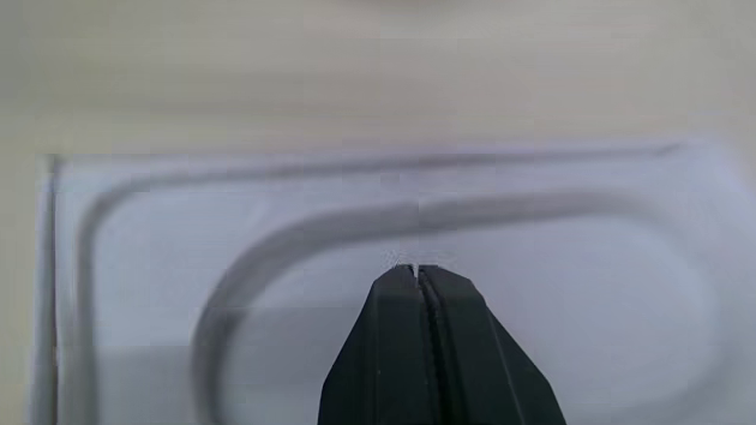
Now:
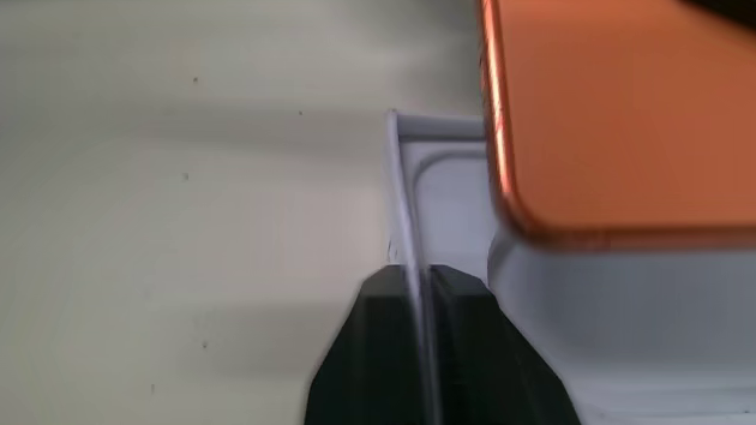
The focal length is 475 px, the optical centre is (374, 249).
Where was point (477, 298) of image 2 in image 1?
on the gripper
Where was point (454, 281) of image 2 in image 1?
on the gripper
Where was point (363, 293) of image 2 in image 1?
on the gripper
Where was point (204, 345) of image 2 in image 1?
out of view
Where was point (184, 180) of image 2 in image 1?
out of view
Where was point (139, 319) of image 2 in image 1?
out of view
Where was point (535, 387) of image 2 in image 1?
on the gripper
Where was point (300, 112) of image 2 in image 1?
out of view
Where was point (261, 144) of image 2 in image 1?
out of view
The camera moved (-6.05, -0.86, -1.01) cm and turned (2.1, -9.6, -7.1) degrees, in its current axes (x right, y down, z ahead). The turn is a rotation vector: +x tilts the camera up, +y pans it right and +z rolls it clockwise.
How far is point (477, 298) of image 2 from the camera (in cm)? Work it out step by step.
In image 1: it moves with the camera, so can't triangulate
Estimated depth: about 7.3 cm
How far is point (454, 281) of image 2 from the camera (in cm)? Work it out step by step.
In image 1: it moves with the camera, so can't triangulate
Estimated depth: about 8.0 cm
